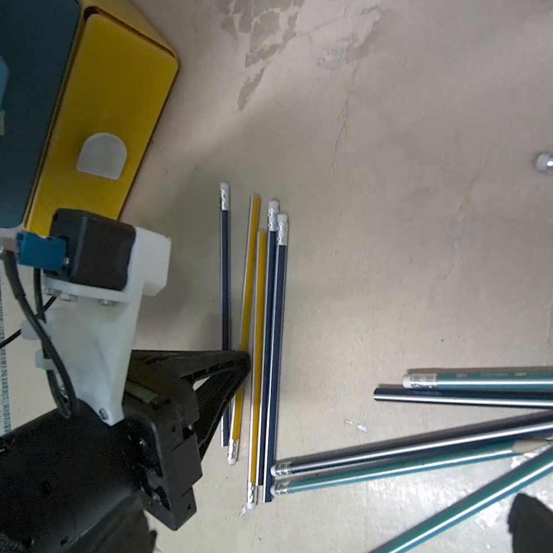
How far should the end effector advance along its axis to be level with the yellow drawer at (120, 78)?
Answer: 278 millimetres
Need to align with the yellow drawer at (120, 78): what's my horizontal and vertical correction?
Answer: 165 millimetres left, 101 millimetres up
